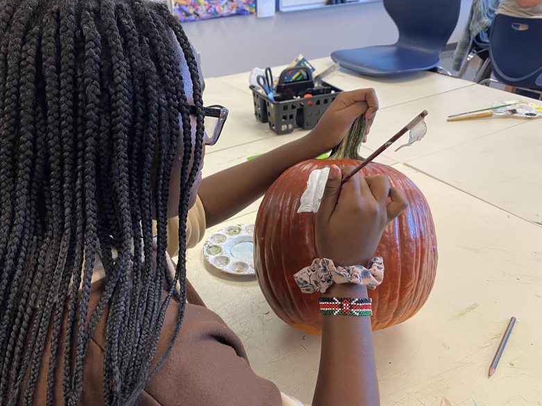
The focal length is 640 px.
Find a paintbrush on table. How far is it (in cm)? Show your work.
Position in the image: (483, 115)
Edge pixels: (447, 119), (516, 111)
Size in pixels = √((516 − 447)² + (119 − 111)²) = 69 px
Real size ≈ 17.5 cm
Distance from the camera = focal length × real size ÷ size in pixels = 640 × 17.5 ÷ 69 = 162.3 cm
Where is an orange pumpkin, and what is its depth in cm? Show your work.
Position in the image: (302, 250)
Edge pixels: (254, 235), (435, 256)
Size in pixels = √((435 − 254)² + (256 − 235)²) = 182 px
Real size ≈ 25.3 cm
Distance from the camera = focal length × real size ÷ size in pixels = 640 × 25.3 ÷ 182 = 89.0 cm
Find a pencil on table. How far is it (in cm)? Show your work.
Position in the image: (501, 347)
Edge pixels: (489, 376), (513, 317)
Size in pixels = √((513 − 489)² + (376 − 317)²) = 64 px
Real size ≈ 8.5 cm
Distance from the camera = focal length × real size ÷ size in pixels = 640 × 8.5 ÷ 64 = 85.0 cm
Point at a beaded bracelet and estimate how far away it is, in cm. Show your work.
Position in the image: (345, 306)
Edge pixels: (319, 305), (370, 307)
Size in pixels = √((370 − 319)² + (307 − 305)²) = 51 px
Real size ≈ 6.2 cm
Distance from the camera = focal length × real size ÷ size in pixels = 640 × 6.2 ÷ 51 = 77.8 cm
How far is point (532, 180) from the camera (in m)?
1.273
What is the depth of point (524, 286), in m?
0.969
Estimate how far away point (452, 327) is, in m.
0.907
